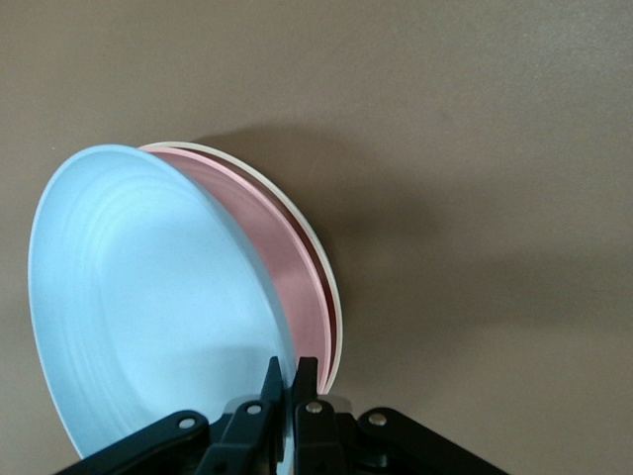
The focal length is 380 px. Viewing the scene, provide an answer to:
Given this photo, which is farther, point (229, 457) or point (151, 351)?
point (151, 351)

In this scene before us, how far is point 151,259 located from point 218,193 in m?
0.05

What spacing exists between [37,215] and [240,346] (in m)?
0.12

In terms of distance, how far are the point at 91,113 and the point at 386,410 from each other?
26.1cm

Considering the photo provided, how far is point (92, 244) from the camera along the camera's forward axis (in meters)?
0.21

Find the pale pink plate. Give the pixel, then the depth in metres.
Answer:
[287,267], 0.192 metres

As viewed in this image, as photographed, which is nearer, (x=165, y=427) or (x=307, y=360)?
(x=165, y=427)

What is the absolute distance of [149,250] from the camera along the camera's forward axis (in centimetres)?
19.9

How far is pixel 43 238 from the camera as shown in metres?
0.20

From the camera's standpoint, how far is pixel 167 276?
0.654 feet

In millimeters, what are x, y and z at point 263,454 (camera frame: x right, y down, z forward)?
(-15, 57, 101)

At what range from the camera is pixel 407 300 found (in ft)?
0.69

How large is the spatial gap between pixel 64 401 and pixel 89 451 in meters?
0.03

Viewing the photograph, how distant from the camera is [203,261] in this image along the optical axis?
18.8cm

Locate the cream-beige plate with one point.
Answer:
(321,263)

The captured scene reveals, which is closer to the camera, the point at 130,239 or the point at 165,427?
the point at 165,427

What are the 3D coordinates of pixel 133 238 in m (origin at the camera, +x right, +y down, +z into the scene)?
(-0.097, 0.000, 0.200)

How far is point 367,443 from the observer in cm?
10.5

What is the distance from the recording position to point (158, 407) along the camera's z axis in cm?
21.5
